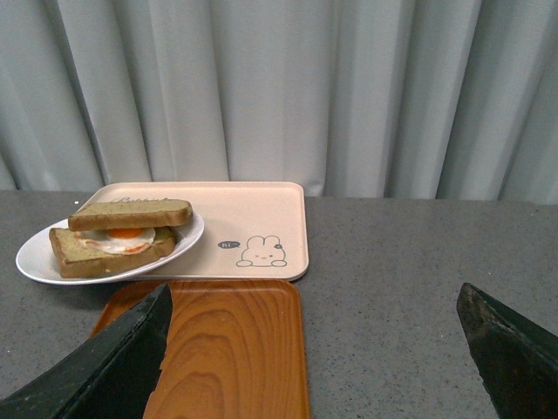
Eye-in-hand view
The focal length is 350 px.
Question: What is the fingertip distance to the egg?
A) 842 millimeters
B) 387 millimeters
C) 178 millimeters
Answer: B) 387 millimeters

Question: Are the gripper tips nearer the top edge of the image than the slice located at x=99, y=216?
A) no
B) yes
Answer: A) no

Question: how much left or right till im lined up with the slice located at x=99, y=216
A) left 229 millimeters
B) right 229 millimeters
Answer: A) left 229 millimeters

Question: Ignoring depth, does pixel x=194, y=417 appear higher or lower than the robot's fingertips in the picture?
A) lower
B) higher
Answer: A) lower

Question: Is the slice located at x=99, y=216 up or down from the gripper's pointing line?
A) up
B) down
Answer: B) down

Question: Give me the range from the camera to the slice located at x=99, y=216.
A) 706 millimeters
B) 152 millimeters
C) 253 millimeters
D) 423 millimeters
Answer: D) 423 millimeters

